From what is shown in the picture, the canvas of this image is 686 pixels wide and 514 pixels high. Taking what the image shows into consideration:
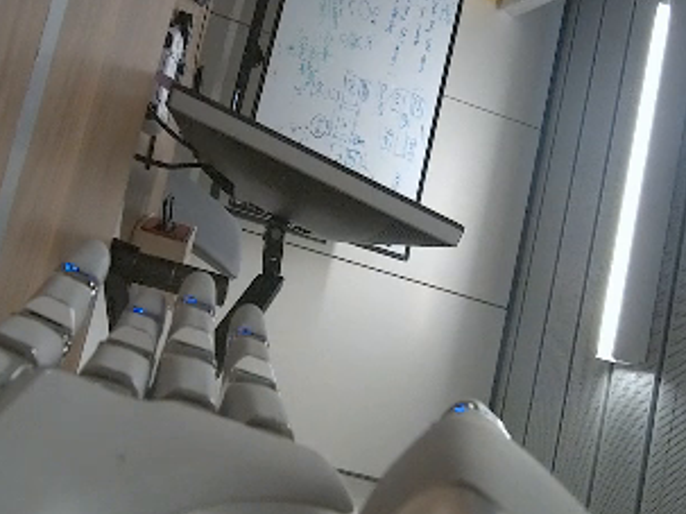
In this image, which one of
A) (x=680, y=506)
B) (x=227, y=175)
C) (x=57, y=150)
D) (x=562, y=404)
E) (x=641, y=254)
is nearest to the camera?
(x=57, y=150)

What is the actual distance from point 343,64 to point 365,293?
0.951 meters

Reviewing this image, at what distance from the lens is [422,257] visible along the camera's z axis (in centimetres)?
249.9

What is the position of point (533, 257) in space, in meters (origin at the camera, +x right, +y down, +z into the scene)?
(0.888, 0.007, 2.513)

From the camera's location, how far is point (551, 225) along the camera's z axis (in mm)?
2461

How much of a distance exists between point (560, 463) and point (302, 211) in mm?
1793

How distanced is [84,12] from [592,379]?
82.20 inches

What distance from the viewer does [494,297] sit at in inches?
101.49

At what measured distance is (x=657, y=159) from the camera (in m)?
1.873

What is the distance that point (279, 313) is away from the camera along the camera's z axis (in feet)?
7.498

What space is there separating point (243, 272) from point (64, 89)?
1.925 metres

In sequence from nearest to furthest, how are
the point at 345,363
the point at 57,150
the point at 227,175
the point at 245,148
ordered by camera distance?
the point at 57,150 → the point at 245,148 → the point at 227,175 → the point at 345,363

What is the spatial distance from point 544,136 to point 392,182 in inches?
37.87

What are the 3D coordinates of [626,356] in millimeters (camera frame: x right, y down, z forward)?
(928, 312, 1779)

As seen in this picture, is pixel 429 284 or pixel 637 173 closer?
pixel 637 173

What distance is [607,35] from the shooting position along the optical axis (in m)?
2.444

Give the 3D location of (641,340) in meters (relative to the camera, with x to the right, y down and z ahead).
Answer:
(0.984, 0.264, 1.795)

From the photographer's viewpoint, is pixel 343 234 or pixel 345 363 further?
pixel 345 363

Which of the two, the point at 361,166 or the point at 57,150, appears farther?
the point at 361,166

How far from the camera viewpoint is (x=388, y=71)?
2252 millimetres

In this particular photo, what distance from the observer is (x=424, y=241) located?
24.88 inches

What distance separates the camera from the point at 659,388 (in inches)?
67.48

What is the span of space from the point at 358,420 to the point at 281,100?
1.377m
